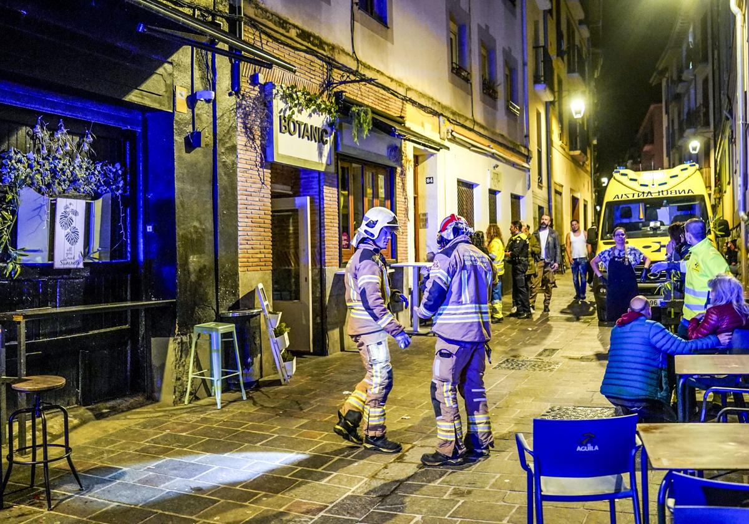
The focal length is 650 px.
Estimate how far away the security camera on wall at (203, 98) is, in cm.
763.3
